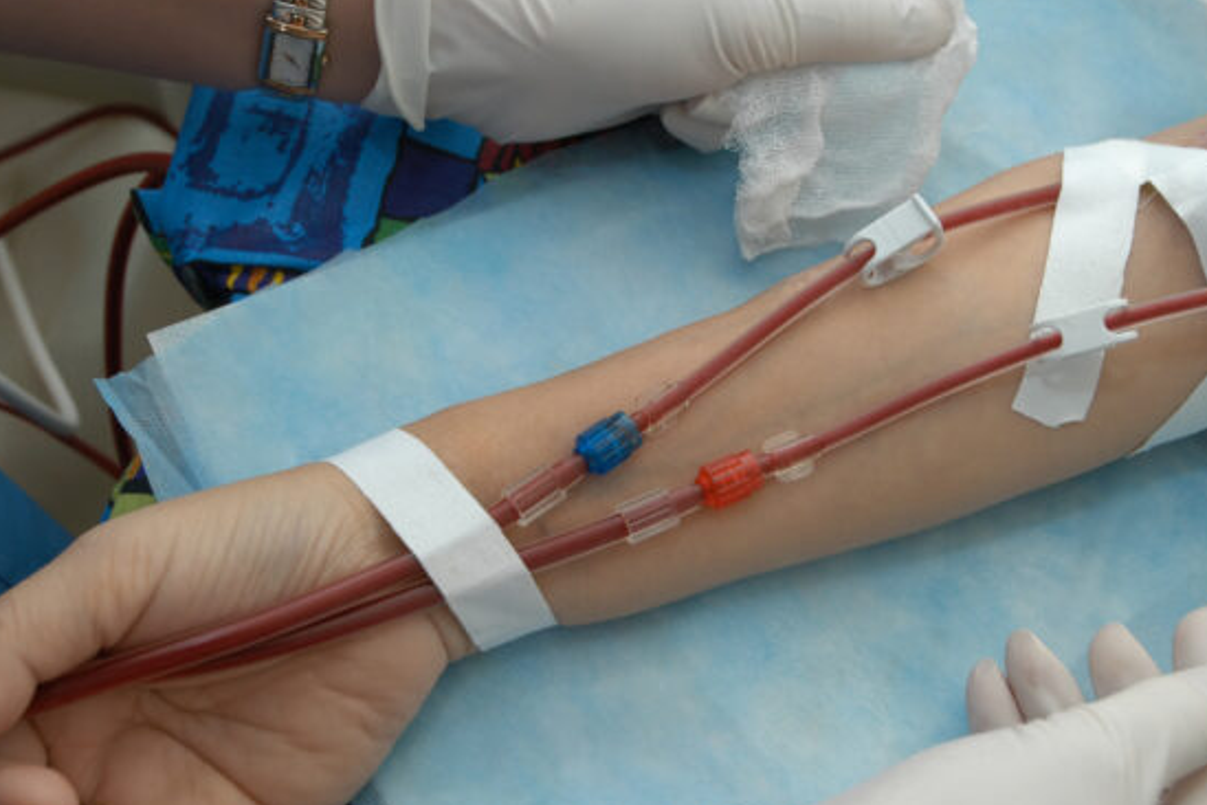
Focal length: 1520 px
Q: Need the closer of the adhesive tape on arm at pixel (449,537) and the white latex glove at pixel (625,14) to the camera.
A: adhesive tape on arm
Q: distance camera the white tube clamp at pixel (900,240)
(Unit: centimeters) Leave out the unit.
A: 36.4
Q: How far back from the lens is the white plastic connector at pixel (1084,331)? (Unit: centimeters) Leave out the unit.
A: 36.1
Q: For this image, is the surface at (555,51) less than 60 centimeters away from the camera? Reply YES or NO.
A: YES
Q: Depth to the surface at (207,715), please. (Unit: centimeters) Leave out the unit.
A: 35.1
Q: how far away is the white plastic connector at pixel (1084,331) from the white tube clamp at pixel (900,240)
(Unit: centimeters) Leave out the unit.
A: 4.9
